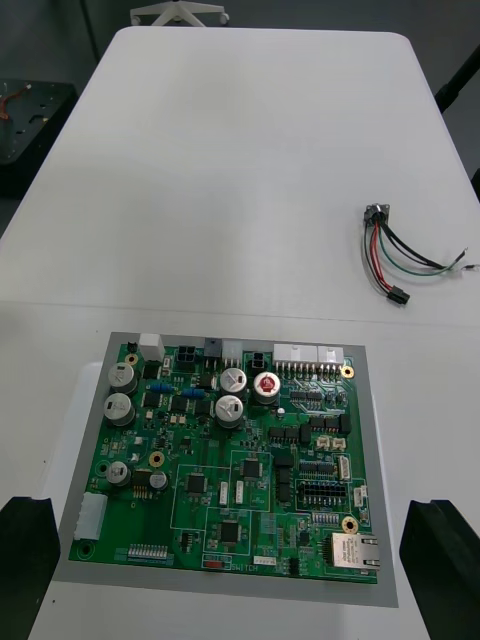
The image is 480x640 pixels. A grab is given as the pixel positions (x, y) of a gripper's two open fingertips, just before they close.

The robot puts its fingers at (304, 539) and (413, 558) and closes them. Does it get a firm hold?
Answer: Yes

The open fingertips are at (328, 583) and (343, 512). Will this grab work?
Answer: Yes

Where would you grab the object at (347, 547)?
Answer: [[347, 509], [375, 596]]

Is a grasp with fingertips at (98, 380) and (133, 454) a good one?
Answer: No

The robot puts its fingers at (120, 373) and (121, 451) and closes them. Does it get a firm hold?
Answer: No

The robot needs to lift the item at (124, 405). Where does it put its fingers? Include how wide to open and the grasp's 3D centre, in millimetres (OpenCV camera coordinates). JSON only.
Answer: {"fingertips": [[80, 426], [159, 395]], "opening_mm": 55, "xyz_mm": [-76, 60, 262]}

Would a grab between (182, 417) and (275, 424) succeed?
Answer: Yes

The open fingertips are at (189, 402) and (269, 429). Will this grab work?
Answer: Yes

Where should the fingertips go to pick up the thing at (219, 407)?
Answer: [[187, 407], [271, 423]]

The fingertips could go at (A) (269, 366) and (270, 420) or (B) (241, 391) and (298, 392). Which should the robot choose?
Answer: A

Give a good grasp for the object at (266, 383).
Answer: [[263, 361], [269, 426]]

